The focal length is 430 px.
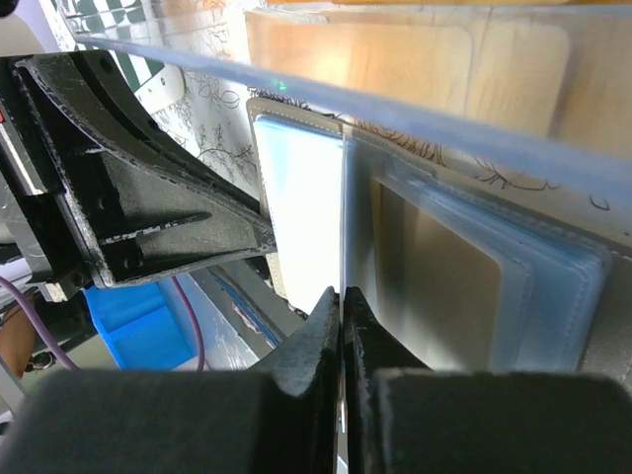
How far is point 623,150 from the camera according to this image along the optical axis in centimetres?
7.5

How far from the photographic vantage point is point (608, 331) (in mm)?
91

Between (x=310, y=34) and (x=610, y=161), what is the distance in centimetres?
9.7

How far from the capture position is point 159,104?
0.986 ft

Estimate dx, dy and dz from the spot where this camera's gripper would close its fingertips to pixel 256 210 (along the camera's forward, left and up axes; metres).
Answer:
(0.053, 0.037, 0.032)

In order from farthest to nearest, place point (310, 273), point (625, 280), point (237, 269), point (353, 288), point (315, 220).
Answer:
point (237, 269) → point (310, 273) → point (315, 220) → point (353, 288) → point (625, 280)

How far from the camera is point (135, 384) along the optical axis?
0.034 metres

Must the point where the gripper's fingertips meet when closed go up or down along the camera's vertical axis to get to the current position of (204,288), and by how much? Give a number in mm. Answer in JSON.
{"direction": "down", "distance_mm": 32}

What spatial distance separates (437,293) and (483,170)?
45 mm

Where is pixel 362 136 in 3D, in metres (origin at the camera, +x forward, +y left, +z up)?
(0.133, -0.015, 0.031)

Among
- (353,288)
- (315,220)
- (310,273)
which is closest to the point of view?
(353,288)

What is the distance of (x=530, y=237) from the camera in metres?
0.094

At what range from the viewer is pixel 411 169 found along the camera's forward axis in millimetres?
122

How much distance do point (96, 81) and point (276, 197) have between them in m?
0.097

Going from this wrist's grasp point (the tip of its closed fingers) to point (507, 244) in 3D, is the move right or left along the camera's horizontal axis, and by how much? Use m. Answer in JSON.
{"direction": "right", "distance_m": 0.036}

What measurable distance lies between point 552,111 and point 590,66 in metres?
0.011

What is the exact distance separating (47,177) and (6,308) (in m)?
0.738

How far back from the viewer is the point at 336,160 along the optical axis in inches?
5.48

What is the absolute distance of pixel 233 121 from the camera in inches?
8.47

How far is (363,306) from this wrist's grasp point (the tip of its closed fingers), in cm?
2.8

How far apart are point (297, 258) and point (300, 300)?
0.026 meters

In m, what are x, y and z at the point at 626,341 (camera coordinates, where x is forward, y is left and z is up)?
(0.088, -0.068, -0.023)

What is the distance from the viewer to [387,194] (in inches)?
5.30

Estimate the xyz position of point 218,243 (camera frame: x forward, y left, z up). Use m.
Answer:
(0.205, 0.045, -0.003)

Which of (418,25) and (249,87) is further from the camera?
(249,87)

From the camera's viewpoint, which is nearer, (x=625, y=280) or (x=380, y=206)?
(x=625, y=280)

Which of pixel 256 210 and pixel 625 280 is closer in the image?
pixel 625 280
